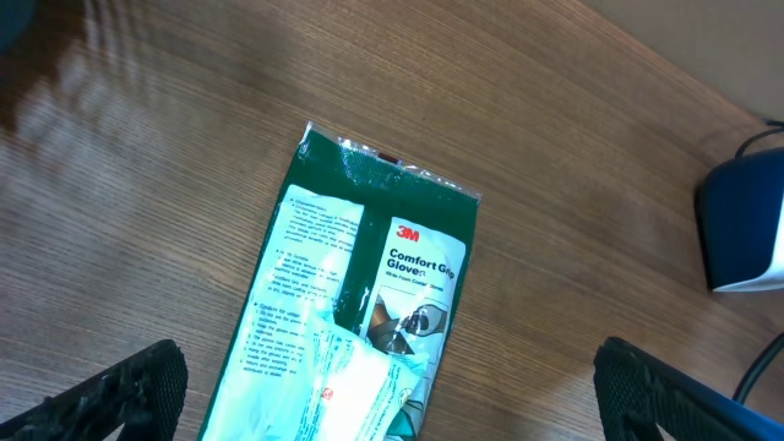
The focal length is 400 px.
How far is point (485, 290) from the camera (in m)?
0.292
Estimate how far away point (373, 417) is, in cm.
23.4
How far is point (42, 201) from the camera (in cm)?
22.2
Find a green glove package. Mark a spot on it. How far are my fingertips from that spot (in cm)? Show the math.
Where the fingertips would meet: pixel (393, 362), depth ≈ 9.5 cm
Green glove package: pixel (344, 325), depth ≈ 24.3 cm
Ahead = object depth − fingertip depth = 24.3 − 9.5 = 14.8 cm
Right of the fingertips ≈ -3.1 cm
Down from the fingertips ≈ 2.9 cm
Total distance = √(ahead² + right² + down²) = √(14.8² + (-3.1)² + 2.9²) = 15.4 cm
